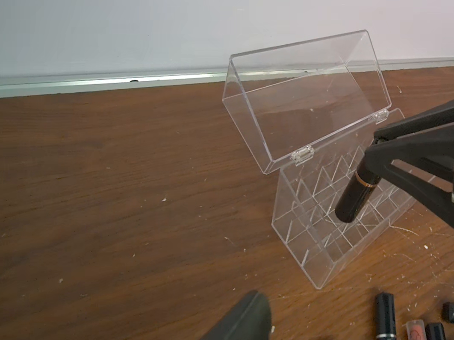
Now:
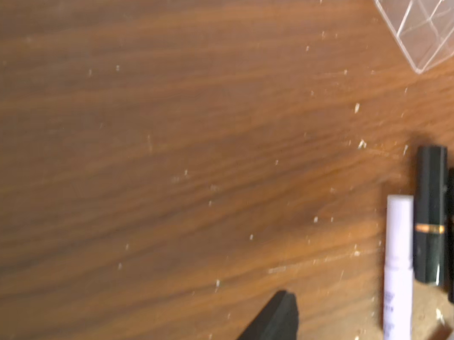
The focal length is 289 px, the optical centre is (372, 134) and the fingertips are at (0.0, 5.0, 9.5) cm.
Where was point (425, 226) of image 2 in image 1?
out of view
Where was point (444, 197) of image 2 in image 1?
out of view
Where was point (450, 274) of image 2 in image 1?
out of view
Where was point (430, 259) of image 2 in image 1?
out of view
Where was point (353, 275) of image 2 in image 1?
out of view
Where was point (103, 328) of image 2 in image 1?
out of view
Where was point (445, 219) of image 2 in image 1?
out of view
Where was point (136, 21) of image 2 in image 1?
[90, 297]
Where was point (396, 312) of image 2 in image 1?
out of view
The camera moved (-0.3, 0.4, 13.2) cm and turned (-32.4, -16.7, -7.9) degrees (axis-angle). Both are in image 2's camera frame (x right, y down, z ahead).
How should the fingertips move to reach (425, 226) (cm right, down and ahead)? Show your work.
Match in image 1: out of view, so can't triangulate
Estimated depth: about 17.8 cm
Right of the camera: about 3.3 cm
Down from the camera: about 5.3 cm
Offset = (right, down, depth) - fingertips = (3.3, 5.3, 17.8) - (0.0, 5.0, 9.5) = (3.3, 0.3, 8.3) cm
Between the fingers? no
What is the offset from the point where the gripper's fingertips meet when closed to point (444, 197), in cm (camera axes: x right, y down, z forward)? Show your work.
Match in image 1: out of view, so can't triangulate
Estimated depth: about 18.3 cm
Right of the camera: about 4.6 cm
Down from the camera: about 3.7 cm
Offset = (right, down, depth) - fingertips = (4.6, 3.7, 18.3) - (0.0, 5.0, 9.5) = (4.6, -1.3, 8.8) cm
Between the fingers? no
